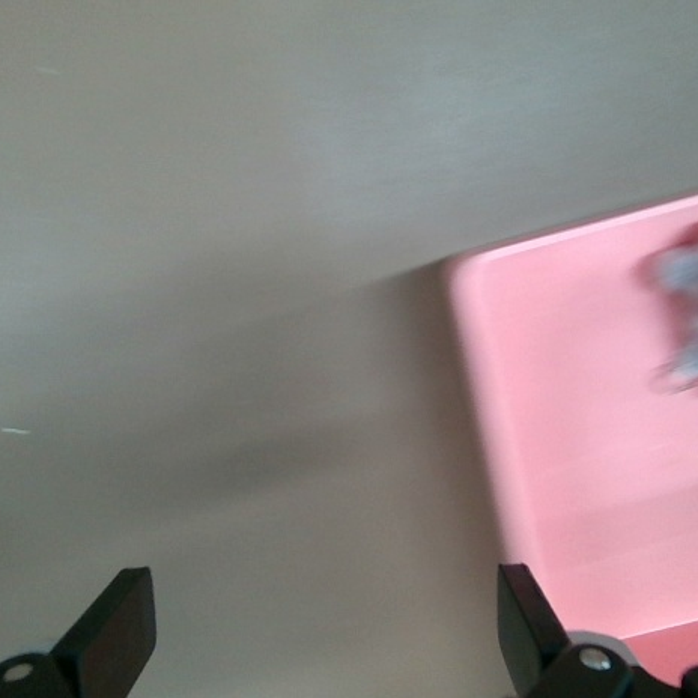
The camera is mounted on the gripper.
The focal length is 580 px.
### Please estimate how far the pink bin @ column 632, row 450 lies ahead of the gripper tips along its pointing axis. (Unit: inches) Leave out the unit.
8.4

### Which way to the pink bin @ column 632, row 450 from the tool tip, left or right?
right

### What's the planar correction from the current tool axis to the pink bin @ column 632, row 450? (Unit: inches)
right by 7.4, down by 0.9

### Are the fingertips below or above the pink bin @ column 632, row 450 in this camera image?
below

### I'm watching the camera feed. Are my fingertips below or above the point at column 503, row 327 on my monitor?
below

